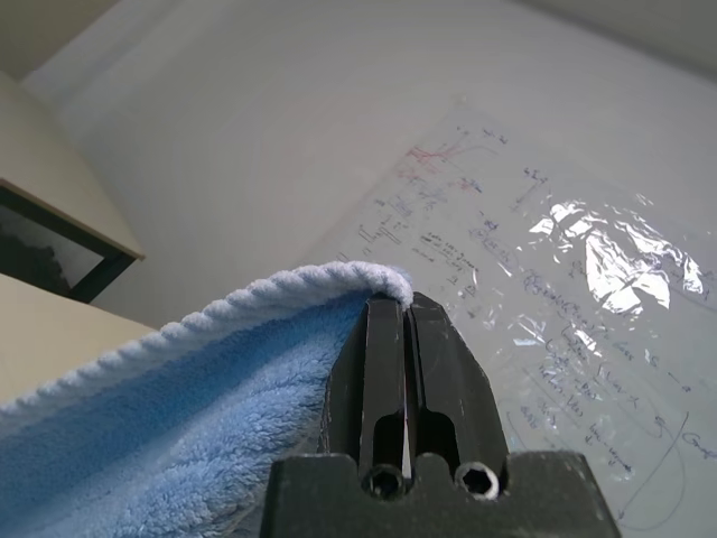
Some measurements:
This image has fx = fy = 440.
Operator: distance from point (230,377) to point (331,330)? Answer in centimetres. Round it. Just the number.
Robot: 3
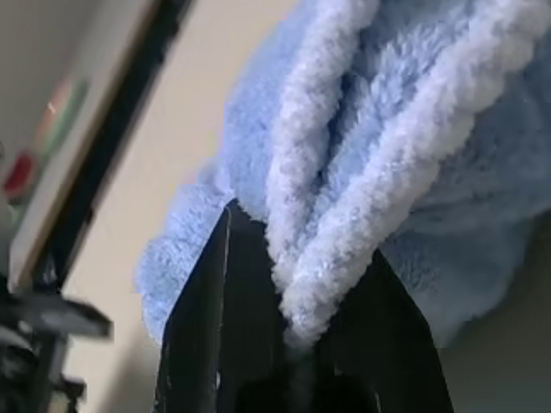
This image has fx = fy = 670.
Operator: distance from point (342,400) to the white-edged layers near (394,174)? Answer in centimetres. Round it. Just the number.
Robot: 3
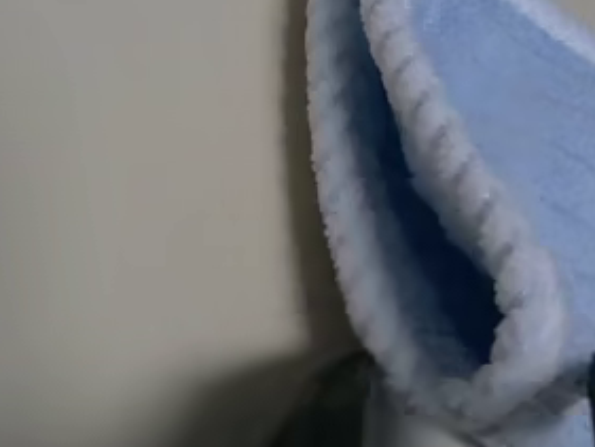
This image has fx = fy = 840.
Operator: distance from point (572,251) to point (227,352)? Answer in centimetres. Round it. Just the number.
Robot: 7
